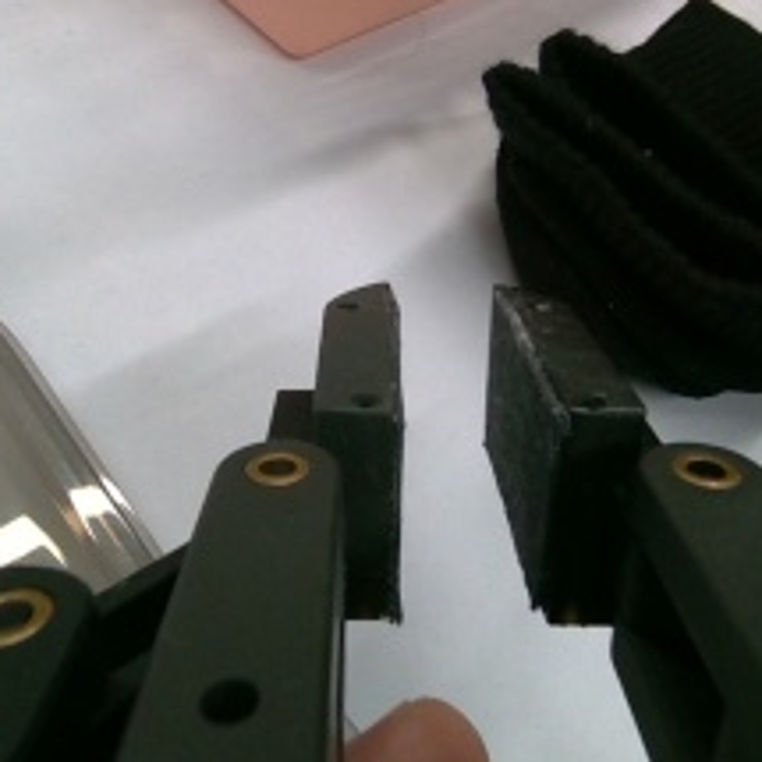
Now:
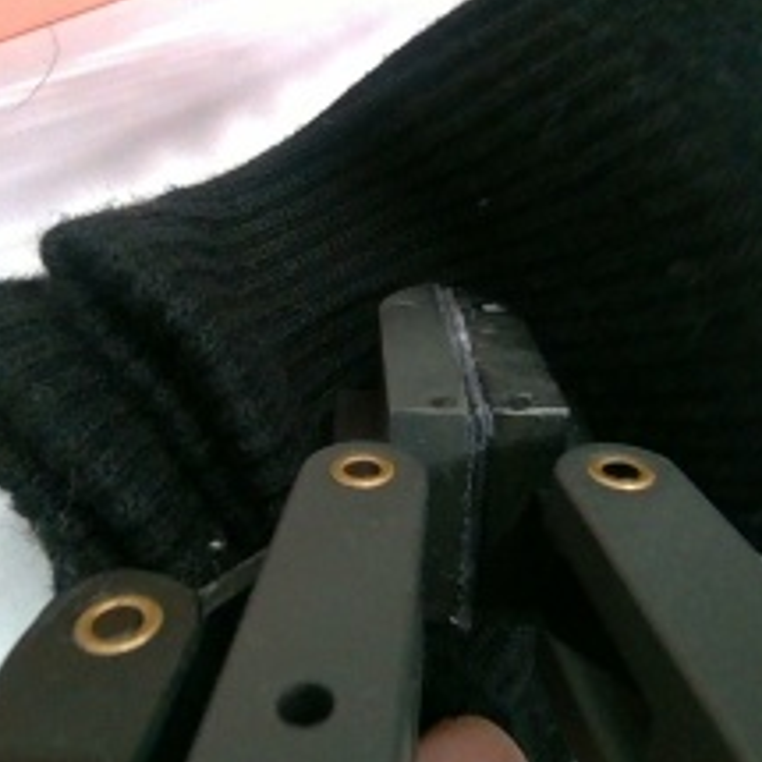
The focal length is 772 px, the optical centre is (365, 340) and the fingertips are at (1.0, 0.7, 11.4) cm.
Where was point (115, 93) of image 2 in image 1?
[460, 48]
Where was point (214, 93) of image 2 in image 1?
[510, 50]
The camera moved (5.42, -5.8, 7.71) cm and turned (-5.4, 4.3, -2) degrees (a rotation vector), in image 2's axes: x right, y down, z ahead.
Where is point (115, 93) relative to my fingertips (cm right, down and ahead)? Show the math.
Same point in image 1: (460, 48)
Lens distortion: small
Without the rotation = (460, 48) rotated by (5.4, -4.3, 2) degrees = (416, -33)
Parallax in x = 416 - 115 = 301 px
Pixels from centre = 416 - 365 = 51 px
Depth = (focal length * move right - pixels from centre * move ahead) / parallax = (772 * 5.42 - 51 * 7.71) / 301 = (4184.24 - 393.21) / 301 = 3791.03 / 301 = 12.6 cm
Right of the camera = (x - centre x) * depth / focal length = (115 - 365) * 12.6 / 772 = -4.1 cm
Down from the camera = (y - centre y) * depth / focal length = (93 - 340) * 12.6 / 772 = -4.0 cm
Offset = (right, down, depth) - fingertips = (-4.1, -4.0, 12.6) - (1.0, 0.7, 11.4) = (-5.1, -4.7, 1.2) cm
Between the fingers? no
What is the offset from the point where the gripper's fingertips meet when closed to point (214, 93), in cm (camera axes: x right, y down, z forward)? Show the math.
Same point in image 1: (510, 50)
Lens distortion: small
Without the rotation = (510, 50) rotated by (5.4, -4.3, 2) degrees = (467, -28)
Parallax in x = 467 - 214 = 253 px
Pixels from centre = 467 - 365 = 102 px
Depth = (focal length * move right - pixels from centre * move ahead) / parallax = (772 * 5.42 - 102 * 7.71) / 253 = (4184.24 - 786.42) / 253 = 3397.82 / 253 = 13.4 cm
Right of the camera = (x - centre x) * depth / focal length = (214 - 365) * 13.4 / 772 = -2.6 cm
Down from the camera = (y - centre y) * depth / focal length = (93 - 340) * 13.4 / 772 = -4.3 cm
Offset = (right, down, depth) - fingertips = (-2.6, -4.3, 13.4) - (1.0, 0.7, 11.4) = (-3.6, -5.0, 2.0) cm
Between the fingers? no
